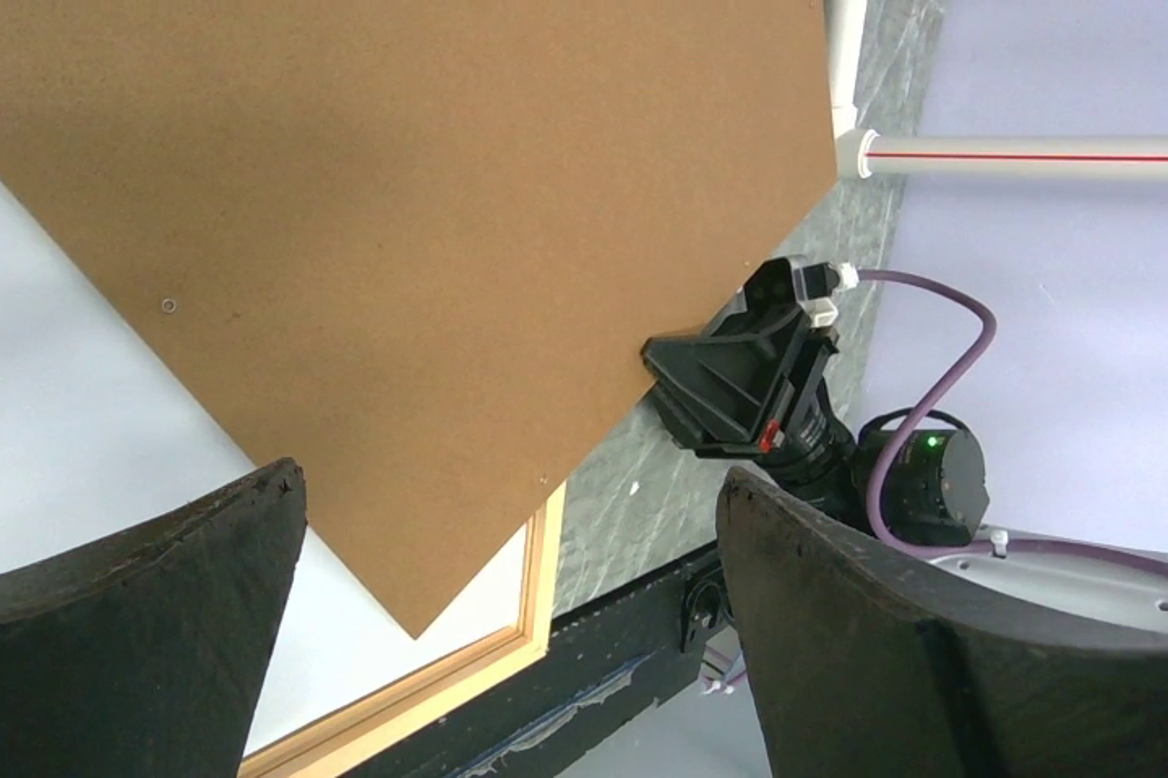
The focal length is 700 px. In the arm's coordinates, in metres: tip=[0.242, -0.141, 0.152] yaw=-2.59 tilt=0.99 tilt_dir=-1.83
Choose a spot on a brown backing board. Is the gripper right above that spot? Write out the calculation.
Brown backing board: pixel (390, 195)
Going straight down, the gripper lands at: (232, 371)
Error right in the picture ≈ 0.062 m
Error up in the picture ≈ 0.056 m
Picture right, in the arm's axes = (cos(yaw), sin(yaw)) = (cos(-2.59), sin(-2.59)) = (-0.852, -0.524)
Picture up, in the arm's axes = (-sin(yaw), cos(yaw)) = (0.524, -0.852)
Move = error right * picture right + error up * picture up = 0.062 * (-0.852, -0.524) + 0.056 * (0.524, -0.852) = (-0.023, -0.080) m
Goal = tip + move = (0.242, -0.141) + (-0.023, -0.080) = (0.219, -0.221) m
Length of the move = sqrt((-0.023)^2 + (-0.080)^2) = 0.083 m
Lined up (within 0.02 m)? 0.083 >= 0.02, so no
